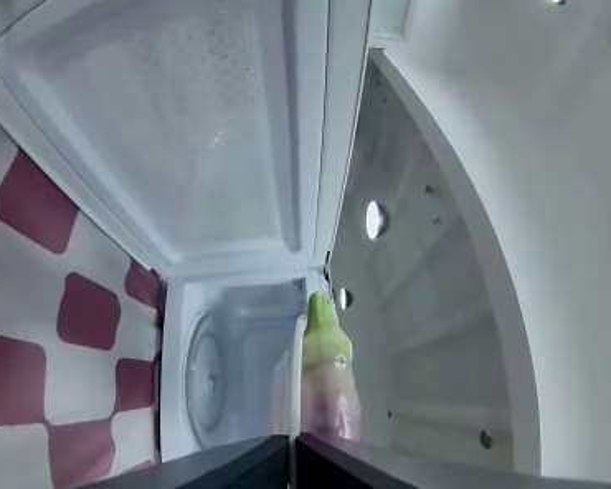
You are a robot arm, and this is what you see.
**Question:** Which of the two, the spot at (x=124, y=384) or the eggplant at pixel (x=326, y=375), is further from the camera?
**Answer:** The spot at (x=124, y=384)

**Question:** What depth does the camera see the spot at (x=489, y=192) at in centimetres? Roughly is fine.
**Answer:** 150 cm

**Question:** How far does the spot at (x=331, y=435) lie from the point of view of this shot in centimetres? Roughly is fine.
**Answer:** 10 cm

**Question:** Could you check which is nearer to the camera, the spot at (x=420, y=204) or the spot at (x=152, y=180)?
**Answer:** The spot at (x=152, y=180)

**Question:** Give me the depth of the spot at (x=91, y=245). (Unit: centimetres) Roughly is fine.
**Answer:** 21 cm

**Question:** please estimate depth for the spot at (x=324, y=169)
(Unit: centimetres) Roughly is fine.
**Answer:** 20 cm

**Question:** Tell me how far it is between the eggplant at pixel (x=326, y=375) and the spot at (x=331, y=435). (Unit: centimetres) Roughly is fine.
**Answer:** 3 cm

